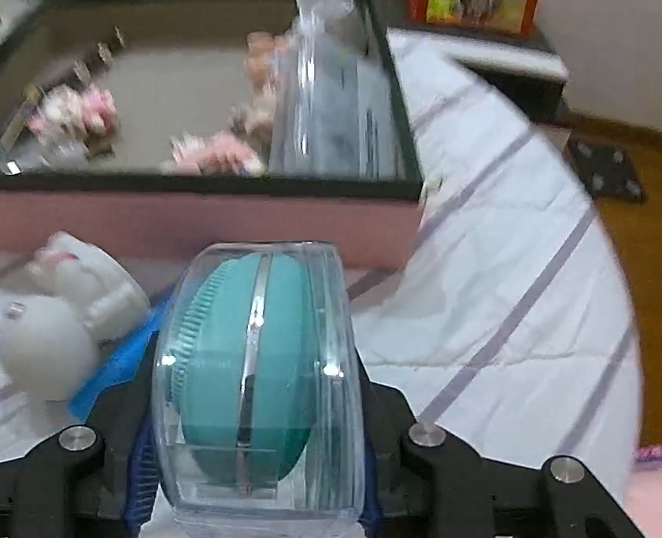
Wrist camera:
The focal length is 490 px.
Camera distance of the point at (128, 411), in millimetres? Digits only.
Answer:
83
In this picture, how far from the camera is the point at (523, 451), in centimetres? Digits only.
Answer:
18.7
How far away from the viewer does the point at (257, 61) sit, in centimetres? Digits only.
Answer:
26.5
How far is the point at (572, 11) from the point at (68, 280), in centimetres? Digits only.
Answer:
154.4
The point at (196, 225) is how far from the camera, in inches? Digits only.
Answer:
8.4
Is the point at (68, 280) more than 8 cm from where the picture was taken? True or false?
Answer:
true
